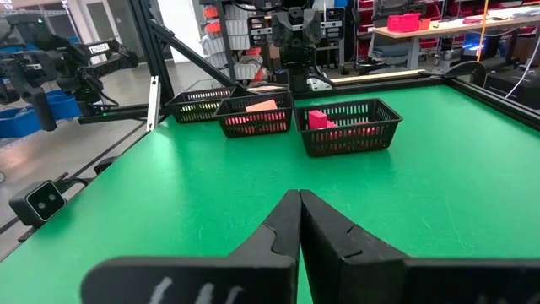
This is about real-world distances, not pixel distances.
> Work out how far point 354,197 is from point 335,61. Reply in plain English.
The direct distance between point 354,197 and point 335,61 works out to 3915 mm.
> Range to point 489,222? Reply in plain English.
In this image, the depth of point 489,222 is roughly 259 mm.
> Estimate, in the real 3D scene, the distance from point 117,185 to point 477,77. Reply in plain English.
The vector from point 117,185 to point 477,77 has a length of 784 mm.
> depth from camera for point 464,140
Reply in plain English.
Measured from the camera, point 464,140 is 406 mm away.
> Along the viewing direction, how far away is point 354,197? Reply in plain English.
Along the camera's viewing axis, point 354,197 is 323 mm out.
> Which sits closer to the camera, point 335,61 or point 117,185, in this frame? Reply in plain English.
Comparing point 335,61 with point 117,185, the nearer to the camera is point 117,185.
